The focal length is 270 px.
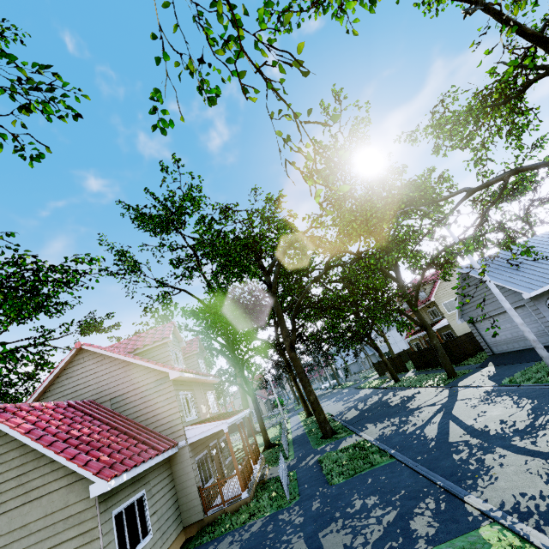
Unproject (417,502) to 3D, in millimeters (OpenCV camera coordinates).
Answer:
(3776, 6022, 7258)

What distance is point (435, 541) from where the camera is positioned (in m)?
5.63

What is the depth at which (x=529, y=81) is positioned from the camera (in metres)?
8.92

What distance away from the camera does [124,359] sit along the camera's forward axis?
44.8ft

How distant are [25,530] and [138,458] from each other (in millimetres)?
2919

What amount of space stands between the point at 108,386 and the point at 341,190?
14.8m

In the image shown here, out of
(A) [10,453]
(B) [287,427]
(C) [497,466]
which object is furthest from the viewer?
(B) [287,427]

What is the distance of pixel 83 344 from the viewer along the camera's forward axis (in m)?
14.0

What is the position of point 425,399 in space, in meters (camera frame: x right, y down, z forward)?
(9.75, 8.04, 17.67)

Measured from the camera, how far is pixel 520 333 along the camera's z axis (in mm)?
17016

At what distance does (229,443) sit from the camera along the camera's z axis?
12.4 m

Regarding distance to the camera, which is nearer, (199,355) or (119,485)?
(119,485)

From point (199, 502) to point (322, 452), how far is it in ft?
22.9

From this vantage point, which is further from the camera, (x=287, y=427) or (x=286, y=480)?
(x=287, y=427)

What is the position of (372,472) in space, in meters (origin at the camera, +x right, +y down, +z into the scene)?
(3.65, 7.34, 10.19)

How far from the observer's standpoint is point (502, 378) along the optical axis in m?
14.8

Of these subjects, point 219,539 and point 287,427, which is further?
point 287,427

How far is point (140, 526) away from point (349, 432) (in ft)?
42.0

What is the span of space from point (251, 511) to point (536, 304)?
17887 mm

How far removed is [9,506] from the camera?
25.1 feet

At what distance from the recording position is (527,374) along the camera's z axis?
13.7m

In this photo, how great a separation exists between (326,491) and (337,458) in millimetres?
3102

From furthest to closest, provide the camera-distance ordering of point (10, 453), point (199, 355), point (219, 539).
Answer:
point (199, 355)
point (219, 539)
point (10, 453)
